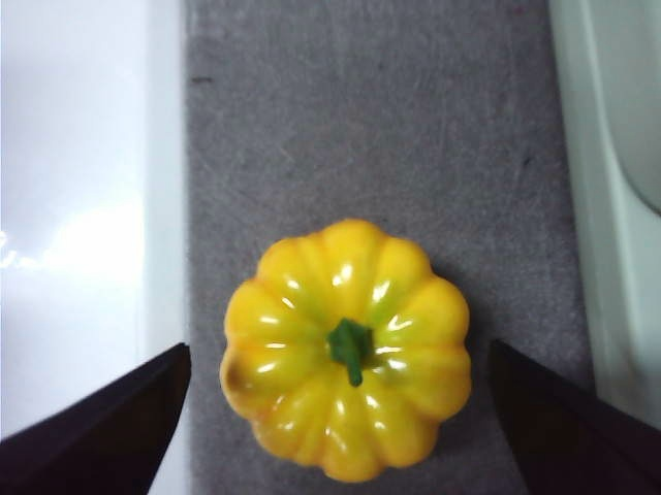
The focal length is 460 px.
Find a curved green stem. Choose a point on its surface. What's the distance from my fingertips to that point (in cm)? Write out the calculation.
Where the fingertips would meet: at (342, 357), depth ≈ 12.3 cm
Curved green stem: at (349, 340), depth ≈ 13.2 cm
Forward = object depth − fingertip depth = 13.2 − 12.3 = 0.9 cm
Right of the fingertips ≈ 0.2 cm
Down from the fingertips ≈ -0.3 cm
Straight-line distance = √(forward² + right² + down²) = √(0.9² + 0.2² + (-0.3)²) = 1.0 cm
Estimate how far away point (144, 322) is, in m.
0.19
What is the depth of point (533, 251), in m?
0.18
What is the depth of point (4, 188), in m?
0.20
